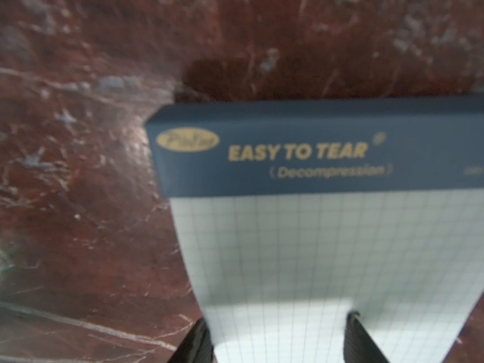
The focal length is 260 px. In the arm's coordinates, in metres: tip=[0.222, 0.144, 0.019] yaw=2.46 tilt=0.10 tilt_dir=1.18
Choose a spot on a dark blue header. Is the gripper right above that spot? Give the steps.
Dark blue header: at (353, 145)
Spot straight below the gripper: (277, 329)
Error right in the picture ~ 0.015 m
Error up in the picture ~ 0.071 m
Picture right, in the arm's axes = (cos(yaw), sin(yaw)) = (cos(2.46), sin(2.46)) = (-0.777, 0.630)
Picture up, in the arm's axes = (-sin(yaw), cos(yaw)) = (-0.630, -0.777)
Move = error right * picture right + error up * picture up = 0.015 * (-0.777, 0.630) + 0.071 * (-0.630, -0.777) = (-0.056, -0.046) m
New position = tip + move = (0.222, 0.144) + (-0.056, -0.046) = (0.166, 0.098) m
Distance to move = sqrt((-0.056)**2 + (-0.046)**2) = 0.072 m
Lined up (within 0.02 m)? 0.072 >= 0.02, so no
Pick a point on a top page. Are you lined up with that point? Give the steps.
Top page: at (333, 254)
Spot straight below the gripper: (277, 329)
Error right in the picture ~ 0.015 m
Error up in the picture ~ 0.038 m
Picture right, in the arm's axes = (cos(yaw), sin(yaw)) = (cos(2.46), sin(2.46)) = (-0.777, 0.630)
Picture up, in the arm's axes = (-sin(yaw), cos(yaw)) = (-0.630, -0.777)
Move = error right * picture right + error up * picture up = 0.015 * (-0.777, 0.630) + 0.038 * (-0.630, -0.777) = (-0.036, -0.020) m
New position = tip + move = (0.222, 0.144) + (-0.036, -0.020) = (0.186, 0.124) m
Distance to move = sqrt((-0.036)**2 + (-0.020)**2) = 0.041 m
Lined up (within 0.02 m)? 0.041 >= 0.02, so no
